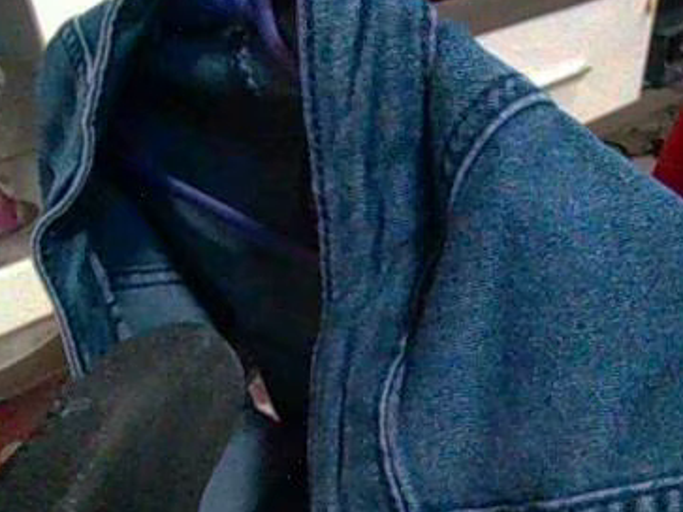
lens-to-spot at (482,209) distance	153 millimetres
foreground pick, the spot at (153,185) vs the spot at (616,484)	The spot at (616,484)
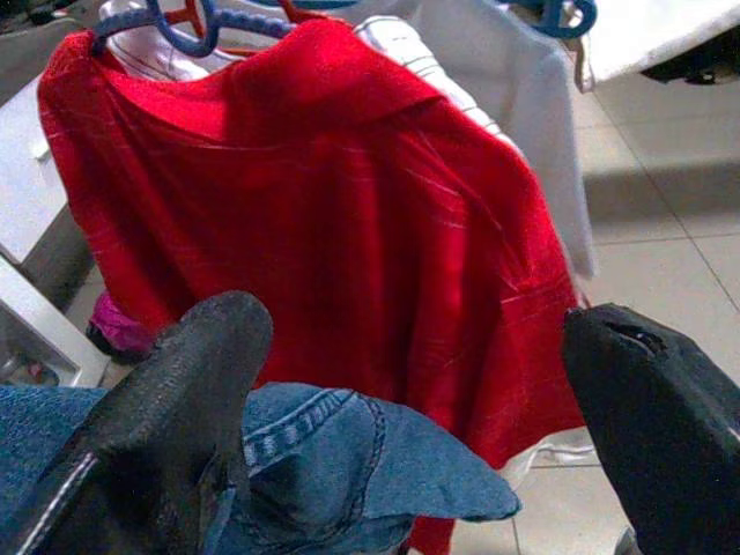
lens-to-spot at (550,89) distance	266 millimetres
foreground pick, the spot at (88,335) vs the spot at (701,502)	The spot at (701,502)
